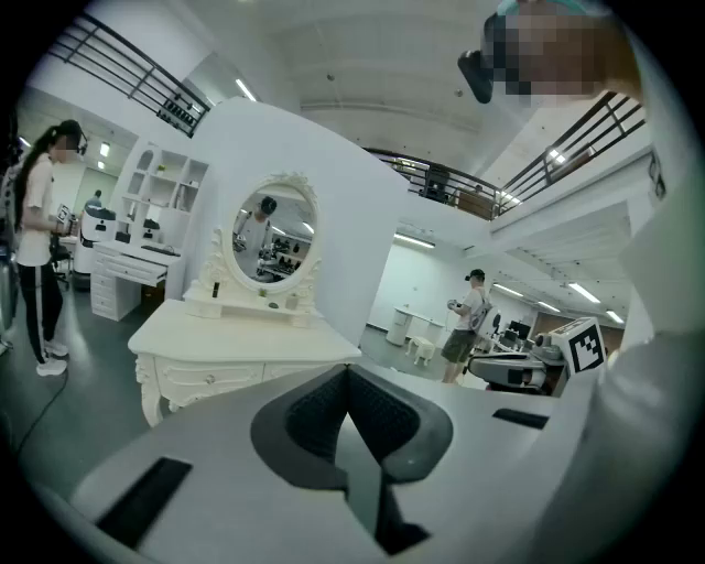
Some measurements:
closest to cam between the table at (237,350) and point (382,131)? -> The table at (237,350)
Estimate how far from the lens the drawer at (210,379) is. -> Roughly 42 cm
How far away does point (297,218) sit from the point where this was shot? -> Roughly 93 cm
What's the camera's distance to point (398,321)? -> Roughly 345 cm
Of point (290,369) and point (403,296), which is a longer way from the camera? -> Point (403,296)
